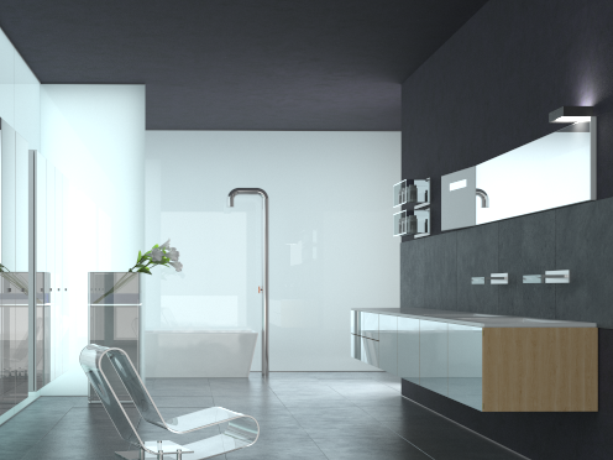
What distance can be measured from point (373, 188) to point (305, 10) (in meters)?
7.64

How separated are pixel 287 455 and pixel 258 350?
8.62 meters

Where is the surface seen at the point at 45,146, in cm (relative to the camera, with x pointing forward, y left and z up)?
(1310, 315, 101)

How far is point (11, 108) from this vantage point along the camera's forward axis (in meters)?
11.0

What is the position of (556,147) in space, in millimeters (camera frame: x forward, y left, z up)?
(7807, -1727, 564)

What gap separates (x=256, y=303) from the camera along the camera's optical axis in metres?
17.1

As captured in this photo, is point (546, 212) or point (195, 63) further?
point (195, 63)

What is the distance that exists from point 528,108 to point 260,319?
9149mm

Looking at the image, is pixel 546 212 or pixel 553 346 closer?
pixel 553 346

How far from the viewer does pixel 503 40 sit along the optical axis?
9.27 meters

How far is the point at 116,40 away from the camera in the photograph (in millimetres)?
10965

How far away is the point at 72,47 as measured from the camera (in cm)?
1126

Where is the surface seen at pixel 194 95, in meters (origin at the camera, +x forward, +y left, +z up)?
(14.17, 1.45, 1.73)

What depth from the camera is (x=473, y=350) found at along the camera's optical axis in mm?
7174

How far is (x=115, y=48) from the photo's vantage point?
11357 mm

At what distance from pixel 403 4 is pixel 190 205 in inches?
311

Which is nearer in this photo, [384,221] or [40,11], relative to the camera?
[40,11]

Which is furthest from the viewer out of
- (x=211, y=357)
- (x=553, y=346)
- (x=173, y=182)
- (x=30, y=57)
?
(x=173, y=182)

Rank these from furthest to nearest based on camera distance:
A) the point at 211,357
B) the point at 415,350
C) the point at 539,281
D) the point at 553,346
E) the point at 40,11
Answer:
the point at 211,357 > the point at 40,11 > the point at 415,350 > the point at 539,281 > the point at 553,346

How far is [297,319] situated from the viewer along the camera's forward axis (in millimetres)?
17161

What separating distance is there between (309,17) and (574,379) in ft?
15.1

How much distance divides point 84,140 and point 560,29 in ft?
22.6

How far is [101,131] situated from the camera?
13.2 meters
